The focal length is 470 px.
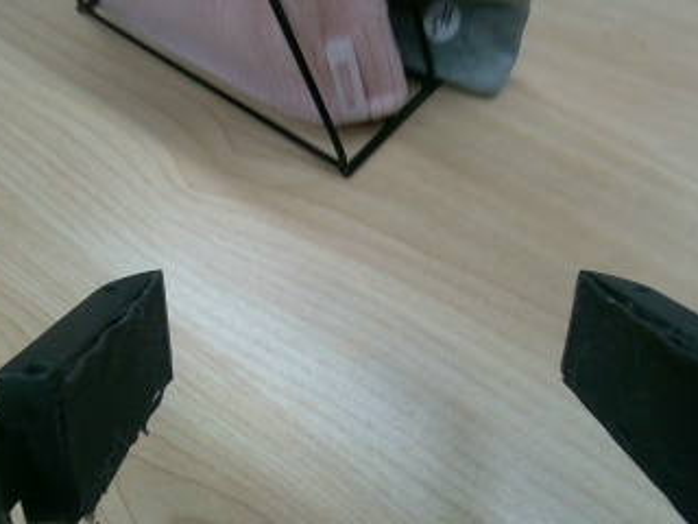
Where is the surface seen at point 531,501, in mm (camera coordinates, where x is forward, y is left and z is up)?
(139, -53, -69)

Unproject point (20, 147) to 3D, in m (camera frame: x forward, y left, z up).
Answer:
(0.208, 0.150, 0.052)

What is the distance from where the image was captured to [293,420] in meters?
0.150

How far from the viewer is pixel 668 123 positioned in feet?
0.691

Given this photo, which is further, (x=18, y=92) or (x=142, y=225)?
(x=18, y=92)

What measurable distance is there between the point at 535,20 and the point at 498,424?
0.204 meters

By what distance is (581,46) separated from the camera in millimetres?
234

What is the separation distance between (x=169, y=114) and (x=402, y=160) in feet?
0.362

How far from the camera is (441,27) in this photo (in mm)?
205

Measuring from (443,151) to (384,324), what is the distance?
3.28 inches

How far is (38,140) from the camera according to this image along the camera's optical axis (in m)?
0.210

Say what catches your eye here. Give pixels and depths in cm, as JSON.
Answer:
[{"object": "grey beanie", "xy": [476, 36], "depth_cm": 20.4}, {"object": "pink beanie", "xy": [238, 44], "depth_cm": 19.7}]

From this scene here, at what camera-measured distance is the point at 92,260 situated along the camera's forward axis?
0.180 metres

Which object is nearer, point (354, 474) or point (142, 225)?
point (354, 474)

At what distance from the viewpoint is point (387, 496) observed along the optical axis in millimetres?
139

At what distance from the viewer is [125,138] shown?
0.210 m

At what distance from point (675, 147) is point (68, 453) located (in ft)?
0.778

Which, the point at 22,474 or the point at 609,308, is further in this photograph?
the point at 609,308
